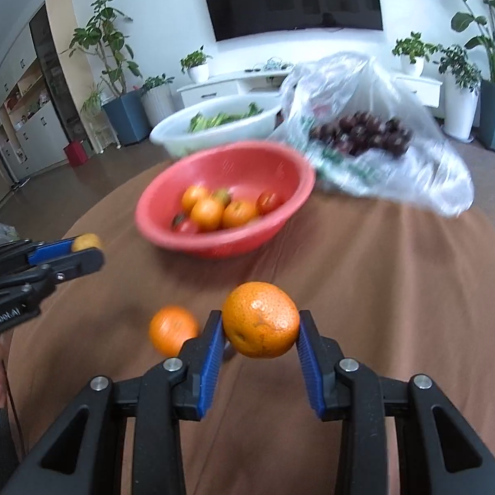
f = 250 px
what move in the camera's directions, left/right, up/down and forward/back, gets the small fruit at <207, 212> to where the orange at <259, 316> is? I need it in inches. right: 2.2, down: 2.8, back: 6.5
Does the orange at <259, 316> have a width above 2 inches? (Y/N) N
The orange at <259, 316> doesn't move, so does the red bowl at <250, 167> have to travel farther from the camera or closer to the camera to get to it? closer
Assuming the small fruit at <207, 212> stays put, should the white tub at <266, 100> be carried down or up in the picture to reach it? down
Compared to the orange at <259, 316>, is the red bowl at <250, 167> down or up on screen? up
Measured from the camera, is the orange at <259, 316> farther or closer than the white tub at <266, 100>? closer
